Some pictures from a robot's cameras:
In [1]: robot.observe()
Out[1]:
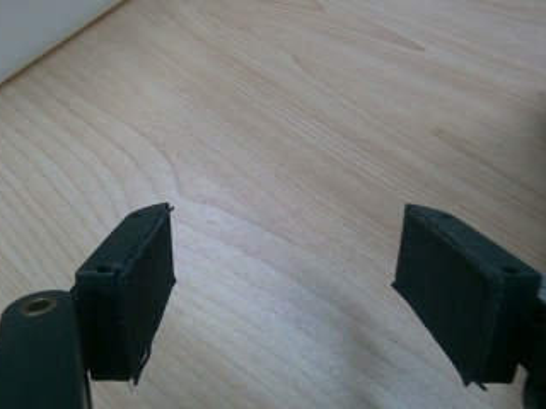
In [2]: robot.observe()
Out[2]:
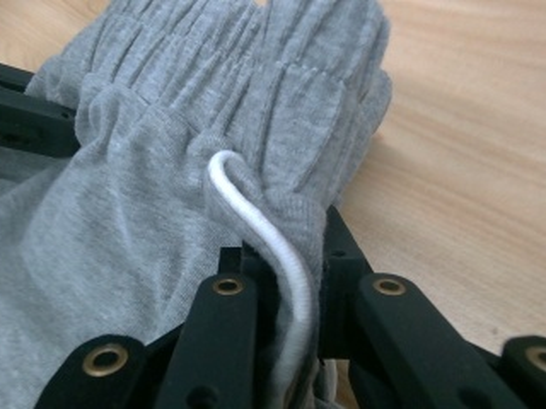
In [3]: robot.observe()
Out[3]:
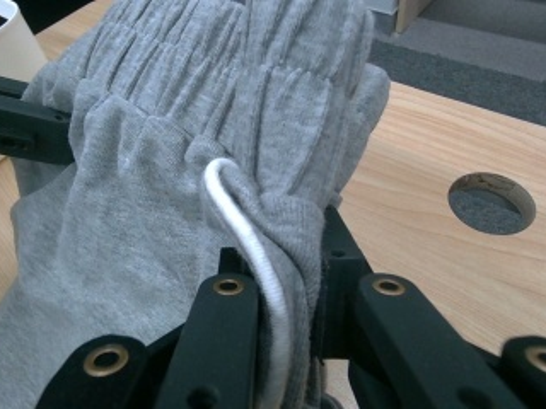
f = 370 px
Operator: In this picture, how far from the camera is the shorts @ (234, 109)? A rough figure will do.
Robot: 0.10 meters.
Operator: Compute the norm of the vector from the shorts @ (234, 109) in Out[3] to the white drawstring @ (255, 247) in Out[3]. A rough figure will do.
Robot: Approximately 0.04 meters.
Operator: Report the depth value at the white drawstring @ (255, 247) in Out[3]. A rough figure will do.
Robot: The white drawstring @ (255, 247) in Out[3] sits about 0.08 meters away.
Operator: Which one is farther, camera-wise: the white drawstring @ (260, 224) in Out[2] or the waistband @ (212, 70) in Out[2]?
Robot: The waistband is deeper.
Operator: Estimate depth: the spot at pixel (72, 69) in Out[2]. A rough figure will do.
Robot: The depth is 0.14 meters.
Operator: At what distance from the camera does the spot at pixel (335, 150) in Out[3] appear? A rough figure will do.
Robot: Depth: 0.09 meters.
